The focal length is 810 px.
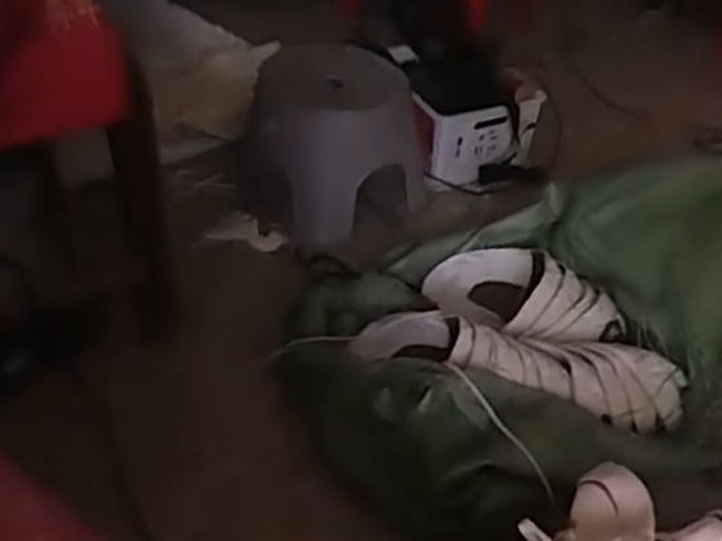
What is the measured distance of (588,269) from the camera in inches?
45.79

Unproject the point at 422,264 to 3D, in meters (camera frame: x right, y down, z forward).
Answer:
(0.086, -0.008, 1.128)

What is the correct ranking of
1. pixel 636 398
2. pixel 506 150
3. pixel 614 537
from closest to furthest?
pixel 614 537, pixel 636 398, pixel 506 150

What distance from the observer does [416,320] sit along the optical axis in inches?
39.74

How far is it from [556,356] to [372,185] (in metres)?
0.420

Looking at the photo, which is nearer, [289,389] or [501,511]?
[501,511]

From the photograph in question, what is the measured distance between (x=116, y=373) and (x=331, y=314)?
29.5 centimetres

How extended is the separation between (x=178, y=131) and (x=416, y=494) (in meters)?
0.772

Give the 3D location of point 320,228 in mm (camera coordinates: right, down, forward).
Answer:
(-65, -69, 1315)

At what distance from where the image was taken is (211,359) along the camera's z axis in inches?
43.17

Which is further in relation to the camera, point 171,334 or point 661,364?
point 171,334

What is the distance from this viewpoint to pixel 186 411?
3.552ft

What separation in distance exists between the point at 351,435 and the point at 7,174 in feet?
1.766

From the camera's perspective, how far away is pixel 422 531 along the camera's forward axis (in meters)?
0.902

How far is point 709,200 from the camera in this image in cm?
117.0

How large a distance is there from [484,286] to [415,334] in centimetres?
16.1

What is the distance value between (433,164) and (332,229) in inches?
7.68

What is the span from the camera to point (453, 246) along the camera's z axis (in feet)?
3.756

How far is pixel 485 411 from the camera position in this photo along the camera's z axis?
0.879 metres

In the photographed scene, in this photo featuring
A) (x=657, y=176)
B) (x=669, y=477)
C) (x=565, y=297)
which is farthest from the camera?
(x=657, y=176)

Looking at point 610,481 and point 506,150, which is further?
point 506,150

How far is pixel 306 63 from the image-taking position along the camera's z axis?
1169 millimetres

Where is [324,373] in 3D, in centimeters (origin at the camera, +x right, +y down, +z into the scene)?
(-4.7, 13.5, 105.4)
